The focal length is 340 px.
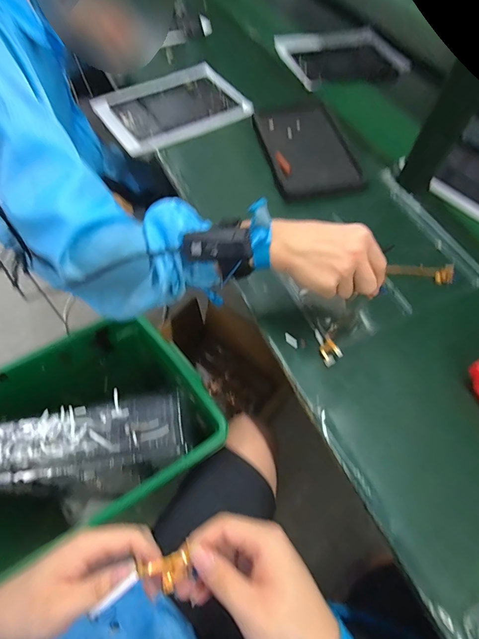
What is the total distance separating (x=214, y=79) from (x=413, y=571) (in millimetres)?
967

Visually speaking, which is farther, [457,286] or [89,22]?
[89,22]

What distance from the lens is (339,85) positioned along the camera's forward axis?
32.59 inches

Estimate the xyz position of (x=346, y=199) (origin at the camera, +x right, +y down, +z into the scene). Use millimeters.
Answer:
(195, -221, 628)

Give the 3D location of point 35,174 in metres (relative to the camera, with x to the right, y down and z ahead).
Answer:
(-0.235, -0.167, 0.394)

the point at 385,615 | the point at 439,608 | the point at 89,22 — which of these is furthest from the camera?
the point at 89,22

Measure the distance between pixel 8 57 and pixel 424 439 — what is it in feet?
2.16

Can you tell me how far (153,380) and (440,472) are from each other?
592mm

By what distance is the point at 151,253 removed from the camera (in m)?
0.38

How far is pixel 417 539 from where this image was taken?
35.6 centimetres

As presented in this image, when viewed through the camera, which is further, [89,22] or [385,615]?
[89,22]

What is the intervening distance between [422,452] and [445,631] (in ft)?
0.52

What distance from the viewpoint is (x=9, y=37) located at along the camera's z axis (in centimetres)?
41.0

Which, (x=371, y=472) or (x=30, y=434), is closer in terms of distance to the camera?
(x=371, y=472)

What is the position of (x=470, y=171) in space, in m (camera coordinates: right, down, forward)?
(0.441, -0.282, 0.655)

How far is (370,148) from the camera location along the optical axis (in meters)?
0.67

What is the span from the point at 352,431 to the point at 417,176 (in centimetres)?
45.5

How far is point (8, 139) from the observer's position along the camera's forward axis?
377mm

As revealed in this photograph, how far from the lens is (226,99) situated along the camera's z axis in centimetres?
73.1

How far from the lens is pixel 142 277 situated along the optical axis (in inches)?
15.48

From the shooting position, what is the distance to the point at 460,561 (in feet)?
1.15

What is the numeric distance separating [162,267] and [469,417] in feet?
1.31

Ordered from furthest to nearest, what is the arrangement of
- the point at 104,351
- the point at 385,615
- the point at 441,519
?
the point at 104,351, the point at 385,615, the point at 441,519
